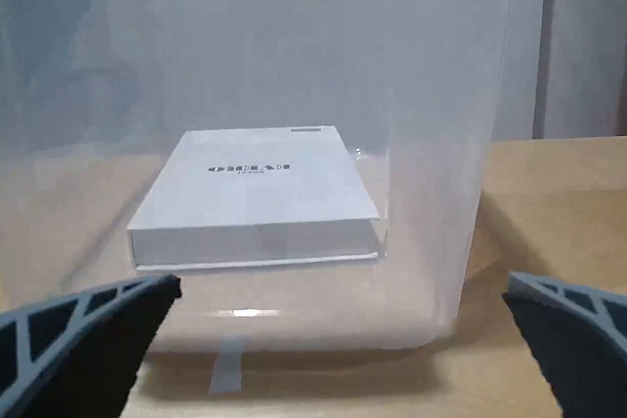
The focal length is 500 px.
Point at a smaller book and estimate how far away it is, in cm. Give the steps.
Location: (270, 195)
Edge pixels: (142, 202), (367, 192)
Apparent span = √((367 − 142)² + (202 − 192)²) = 225 px
Real span ≈ 9.9 cm
Depth = focal length × real span ÷ apparent span = 500 × 9.9 ÷ 225 = 22.0 cm
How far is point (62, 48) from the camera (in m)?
0.189
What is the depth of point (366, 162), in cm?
21.4
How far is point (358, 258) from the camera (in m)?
0.226
